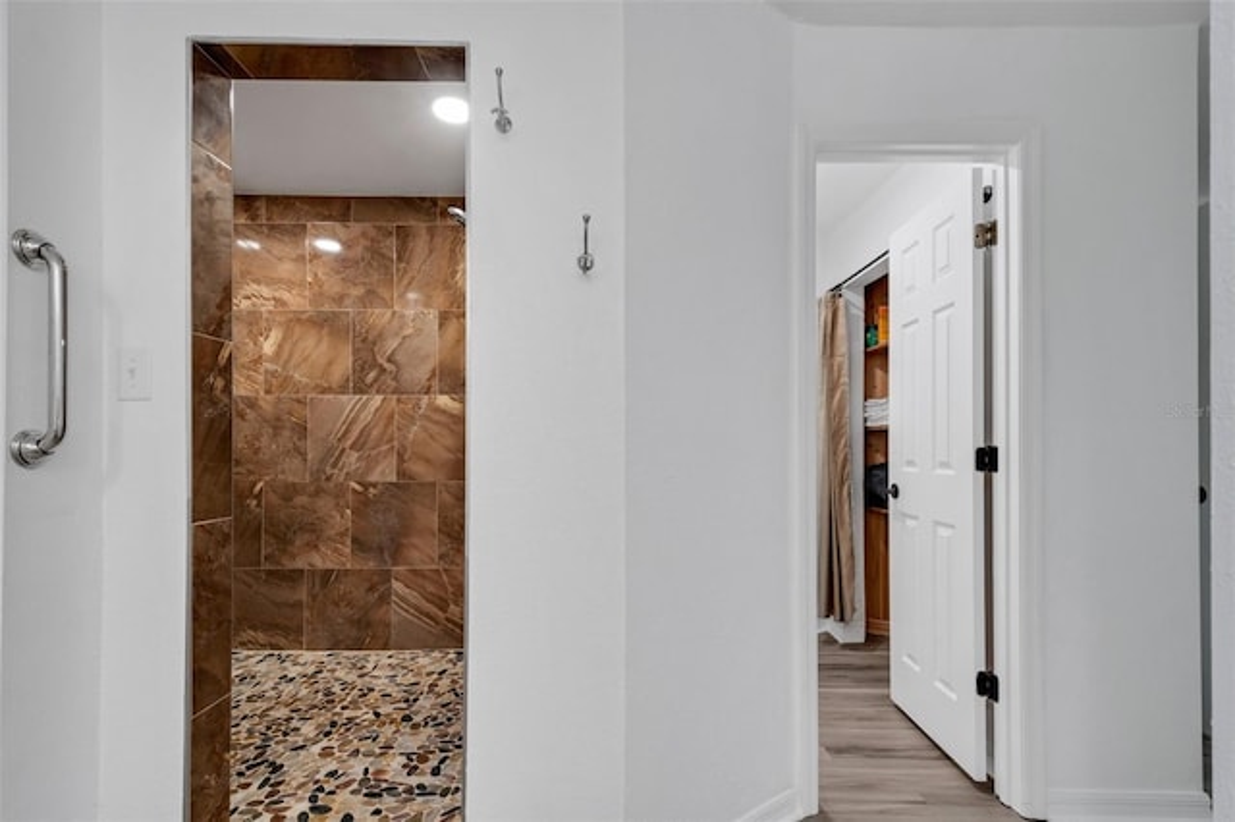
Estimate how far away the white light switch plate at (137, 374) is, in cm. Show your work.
Endpoints: (136, 347), (135, 401)
Real span ≈ 13.7 cm
Span in pixels = √((136 − 135)² + (401 − 347)²) = 54 px
Focal length ≈ 690 px
Distance from the camera = focal length × real span / span in pixels = 690 × 13.7 / 54 = 175.1 cm
